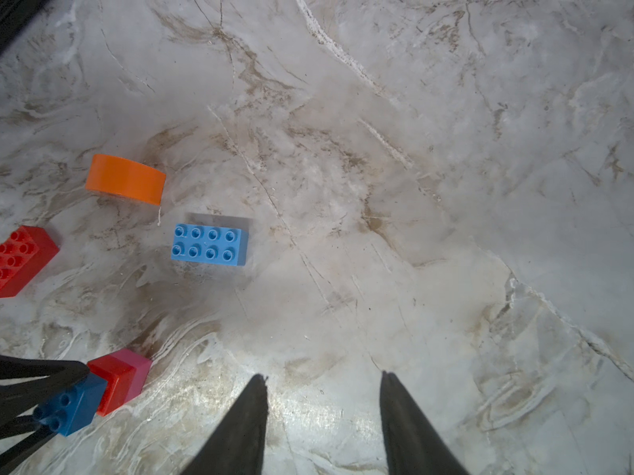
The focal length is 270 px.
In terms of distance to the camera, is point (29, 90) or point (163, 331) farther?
point (29, 90)

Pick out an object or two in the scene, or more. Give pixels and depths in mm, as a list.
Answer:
- long light-blue brick (209, 246): 248 mm

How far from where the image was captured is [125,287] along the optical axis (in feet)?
0.90

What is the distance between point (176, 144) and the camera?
0.932 feet

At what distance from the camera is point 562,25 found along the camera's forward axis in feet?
0.83

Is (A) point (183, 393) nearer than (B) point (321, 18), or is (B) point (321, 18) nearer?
(A) point (183, 393)

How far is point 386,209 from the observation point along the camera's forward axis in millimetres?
254

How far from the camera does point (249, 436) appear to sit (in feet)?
0.24

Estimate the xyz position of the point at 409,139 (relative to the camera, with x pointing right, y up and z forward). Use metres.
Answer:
(0.090, 0.090, 0.258)

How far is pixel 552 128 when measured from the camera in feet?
0.80

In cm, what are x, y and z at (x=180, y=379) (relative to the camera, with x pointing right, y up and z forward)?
(-12.8, -12.6, 25.8)

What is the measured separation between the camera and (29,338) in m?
0.28

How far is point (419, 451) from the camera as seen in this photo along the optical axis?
61 millimetres

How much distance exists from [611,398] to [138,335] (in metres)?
0.43

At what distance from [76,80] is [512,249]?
1.584 feet

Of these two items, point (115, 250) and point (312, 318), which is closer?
point (312, 318)

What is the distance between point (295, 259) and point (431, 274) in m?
0.13

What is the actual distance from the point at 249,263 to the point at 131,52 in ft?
0.85
